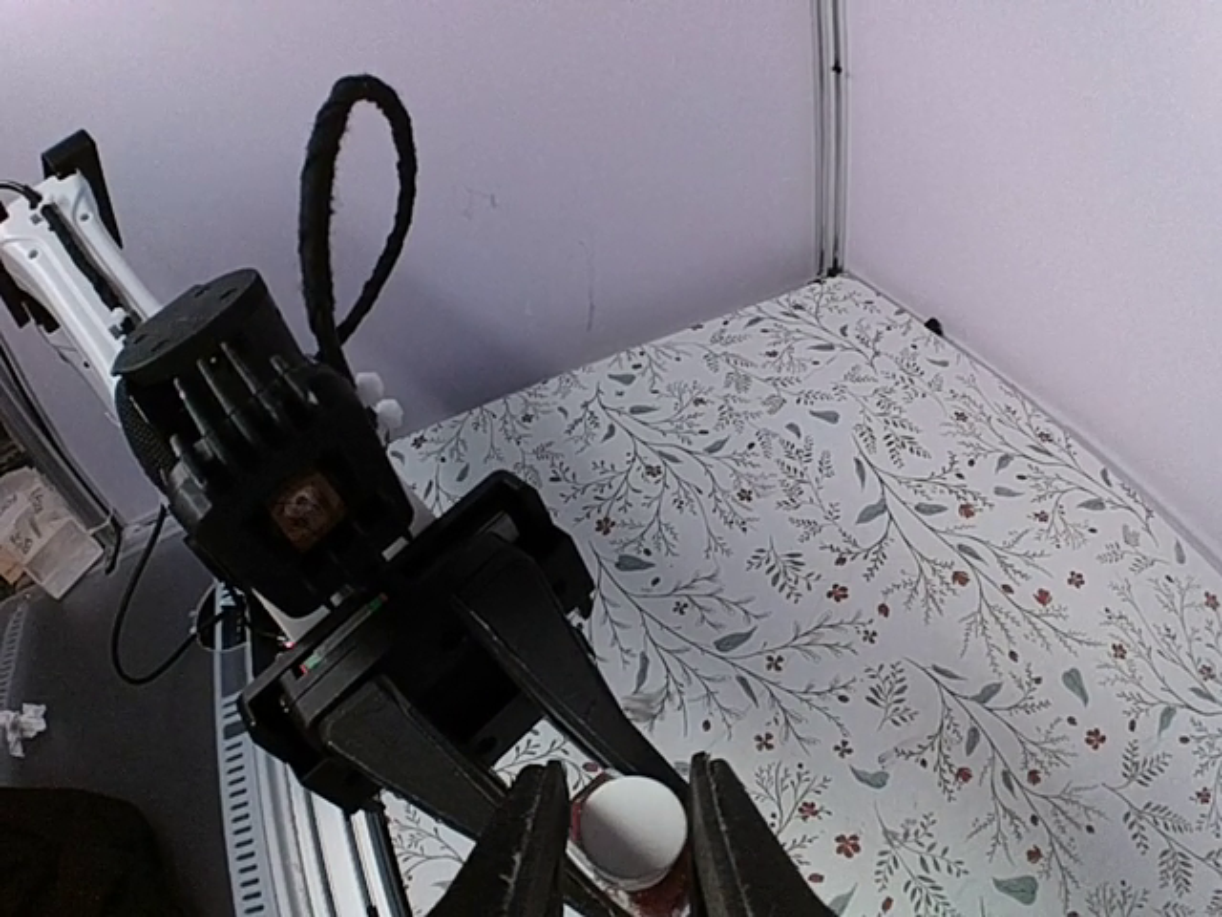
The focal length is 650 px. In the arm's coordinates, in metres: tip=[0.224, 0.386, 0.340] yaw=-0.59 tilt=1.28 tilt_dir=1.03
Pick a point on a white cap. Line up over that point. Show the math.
White cap: pixel (634, 822)
Going straight down, the gripper lands: below the image
Offset right in the image ≈ 0.002 m
Offset up in the image ≈ -0.008 m (measured parallel to the ground, though from here the point appears above the landing spot)
Image right, in the arm's axes = (cos(yaw), sin(yaw)) = (cos(-0.59), sin(-0.59)) = (0.831, -0.556)
Image up, in the arm's axes = (-sin(yaw), cos(yaw)) = (0.556, 0.831)
Move = offset right * image right + offset up * image up = 0.002 * (0.831, -0.556) + (-0.008) * (0.556, 0.831) = (-0.003, -0.008) m
Goal = tip + move = (0.224, 0.386) + (-0.003, -0.008) = (0.221, 0.378) m
Distance to move = sqrt((-0.003)^2 + (-0.008)^2) = 0.009 m
Lined up before the move (within 0.02 m)? 0.009 < 0.02, so yes
